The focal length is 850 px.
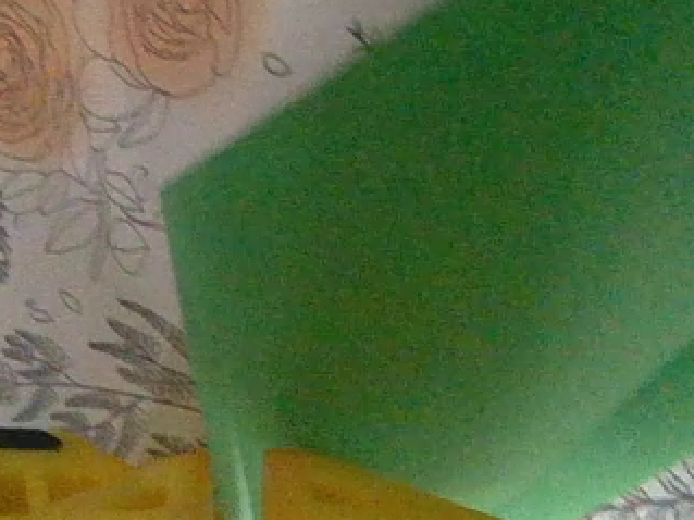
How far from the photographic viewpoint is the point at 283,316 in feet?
0.415

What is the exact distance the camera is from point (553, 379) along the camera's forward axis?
0.107 metres

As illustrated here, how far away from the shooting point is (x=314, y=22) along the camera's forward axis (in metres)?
0.114

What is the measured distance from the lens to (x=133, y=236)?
0.143 metres

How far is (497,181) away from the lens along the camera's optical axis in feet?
0.341

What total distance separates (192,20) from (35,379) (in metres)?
0.084

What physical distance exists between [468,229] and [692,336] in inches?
1.05

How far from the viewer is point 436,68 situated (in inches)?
4.13

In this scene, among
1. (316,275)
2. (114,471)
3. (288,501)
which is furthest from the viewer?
(114,471)

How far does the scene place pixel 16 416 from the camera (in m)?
0.175

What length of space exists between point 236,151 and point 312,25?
0.023m

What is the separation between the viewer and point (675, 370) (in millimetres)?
102

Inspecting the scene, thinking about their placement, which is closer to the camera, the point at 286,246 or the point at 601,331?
the point at 601,331

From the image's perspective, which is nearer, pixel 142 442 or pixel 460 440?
pixel 460 440

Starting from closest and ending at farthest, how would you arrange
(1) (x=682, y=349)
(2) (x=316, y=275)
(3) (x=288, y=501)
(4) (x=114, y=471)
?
(3) (x=288, y=501) < (1) (x=682, y=349) < (2) (x=316, y=275) < (4) (x=114, y=471)

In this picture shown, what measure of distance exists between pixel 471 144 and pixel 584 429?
0.120 ft

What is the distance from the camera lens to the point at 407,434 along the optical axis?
0.387 ft

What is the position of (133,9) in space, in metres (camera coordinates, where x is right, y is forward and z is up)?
(-0.034, 0.129, 0.040)

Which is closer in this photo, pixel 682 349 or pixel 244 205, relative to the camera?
pixel 682 349

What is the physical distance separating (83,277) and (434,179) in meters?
0.074

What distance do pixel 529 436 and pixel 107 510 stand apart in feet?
0.182

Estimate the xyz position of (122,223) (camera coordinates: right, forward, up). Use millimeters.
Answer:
(-39, 143, 6)

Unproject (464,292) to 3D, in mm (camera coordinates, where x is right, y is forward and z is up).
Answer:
(14, 110, -4)
